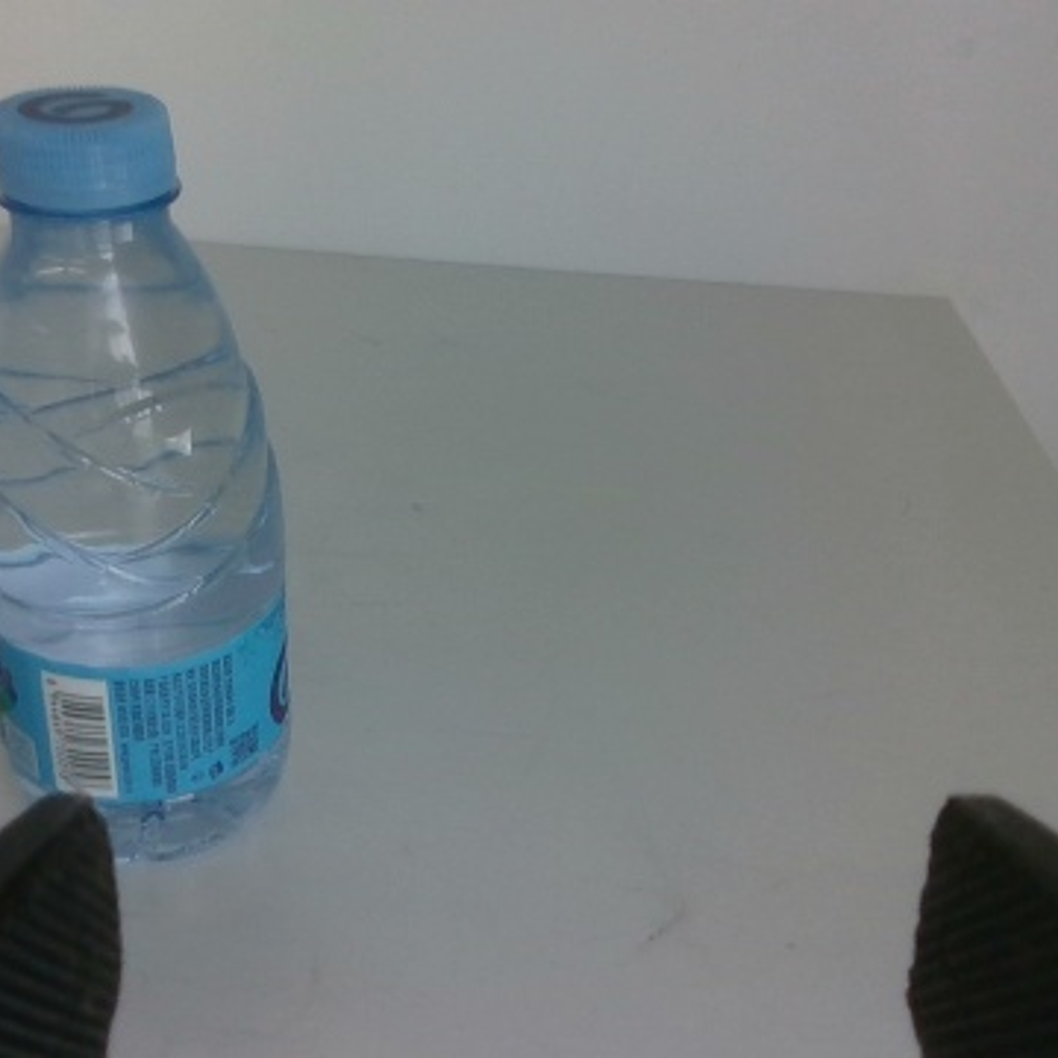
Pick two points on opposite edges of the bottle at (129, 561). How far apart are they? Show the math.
Real size ≈ 16.2 cm
Opposite edges: (75, 89), (163, 857)
Apparent size = √((163 − 75)² + (857 − 89)²) = 773 px
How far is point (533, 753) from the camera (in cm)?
33.6
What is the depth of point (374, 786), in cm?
32.2
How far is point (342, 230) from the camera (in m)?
0.62
